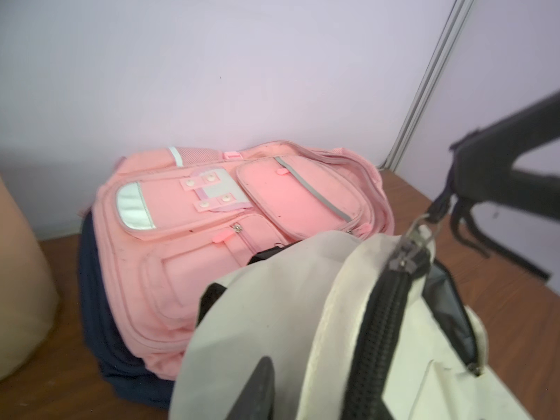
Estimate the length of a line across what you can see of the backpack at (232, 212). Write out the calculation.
Actual size ≈ 36.4 cm
Edges: (107, 297), (326, 150)
Size in pixels = √((326 − 107)² + (297 − 150)²) = 264 px
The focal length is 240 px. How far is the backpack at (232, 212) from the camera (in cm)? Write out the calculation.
Depth = focal length × actual size / size in pixels = 240 × 36.4 / 264 = 33.1 cm
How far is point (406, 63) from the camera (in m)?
0.56
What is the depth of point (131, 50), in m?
0.32
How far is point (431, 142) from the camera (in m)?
0.63
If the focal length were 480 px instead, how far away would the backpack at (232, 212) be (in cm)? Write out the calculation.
Depth = focal length × actual size / size in pixels = 480 × 36.4 / 264 = 66.2 cm
